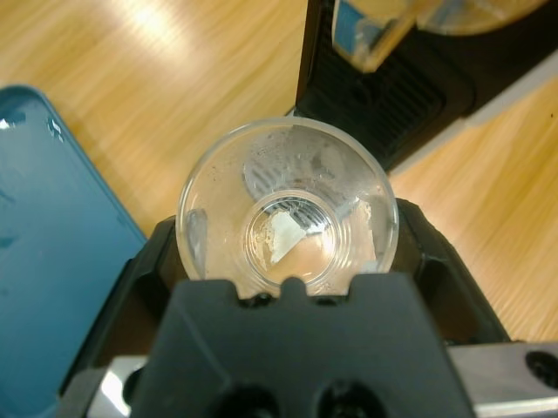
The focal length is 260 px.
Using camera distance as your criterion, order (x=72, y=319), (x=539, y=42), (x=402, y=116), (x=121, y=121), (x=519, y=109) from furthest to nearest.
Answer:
(x=519, y=109) → (x=121, y=121) → (x=72, y=319) → (x=402, y=116) → (x=539, y=42)

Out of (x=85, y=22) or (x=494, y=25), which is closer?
(x=494, y=25)

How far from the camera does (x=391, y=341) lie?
4.5cm

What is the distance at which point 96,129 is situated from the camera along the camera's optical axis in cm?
21.2

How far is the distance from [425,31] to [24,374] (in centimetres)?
31.3

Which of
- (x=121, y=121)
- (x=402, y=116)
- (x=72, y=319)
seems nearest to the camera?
(x=402, y=116)

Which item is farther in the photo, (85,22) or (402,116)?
(85,22)

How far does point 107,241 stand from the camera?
19.8 cm

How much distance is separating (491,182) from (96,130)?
1.116 ft

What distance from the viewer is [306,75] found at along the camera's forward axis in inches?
6.22

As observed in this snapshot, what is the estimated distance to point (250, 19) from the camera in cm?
23.4

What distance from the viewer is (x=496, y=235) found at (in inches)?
8.69

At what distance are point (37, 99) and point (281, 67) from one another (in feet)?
0.670

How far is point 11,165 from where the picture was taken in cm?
20.1

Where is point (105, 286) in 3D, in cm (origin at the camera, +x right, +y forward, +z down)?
(-13.4, 19.4, 4.6)

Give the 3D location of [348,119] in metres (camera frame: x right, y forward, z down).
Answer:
(0.040, 0.163, -0.067)

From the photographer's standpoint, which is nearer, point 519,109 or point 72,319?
point 72,319

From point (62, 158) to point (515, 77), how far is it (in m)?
0.280

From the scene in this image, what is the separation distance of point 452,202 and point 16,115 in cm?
37.3

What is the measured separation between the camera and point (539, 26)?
0.066 metres

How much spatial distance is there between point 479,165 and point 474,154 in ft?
0.034

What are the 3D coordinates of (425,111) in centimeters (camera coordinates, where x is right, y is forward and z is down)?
(6.4, 11.7, -5.2)

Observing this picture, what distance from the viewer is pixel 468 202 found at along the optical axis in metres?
0.223
